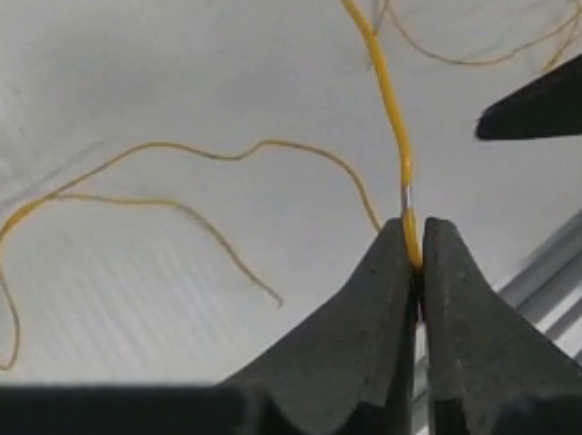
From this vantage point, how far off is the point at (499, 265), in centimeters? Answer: 48.3 centimeters
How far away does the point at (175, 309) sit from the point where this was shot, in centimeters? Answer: 38.8 centimeters
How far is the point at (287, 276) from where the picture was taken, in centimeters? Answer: 41.4 centimeters
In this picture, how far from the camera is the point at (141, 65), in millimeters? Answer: 370 millimeters
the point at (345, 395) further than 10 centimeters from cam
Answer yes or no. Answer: No
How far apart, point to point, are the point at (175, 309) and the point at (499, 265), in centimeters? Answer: 19.5 centimeters
